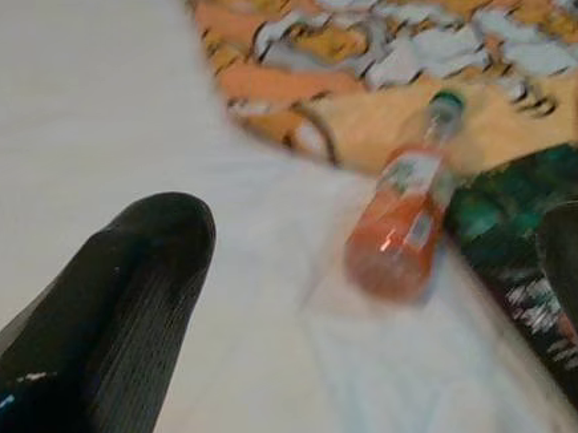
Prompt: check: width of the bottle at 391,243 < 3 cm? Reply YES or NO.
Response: NO

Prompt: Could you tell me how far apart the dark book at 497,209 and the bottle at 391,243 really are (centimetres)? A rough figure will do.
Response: Approximately 11 cm

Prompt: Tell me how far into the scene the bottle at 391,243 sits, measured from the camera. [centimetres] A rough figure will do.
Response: Approximately 31 cm

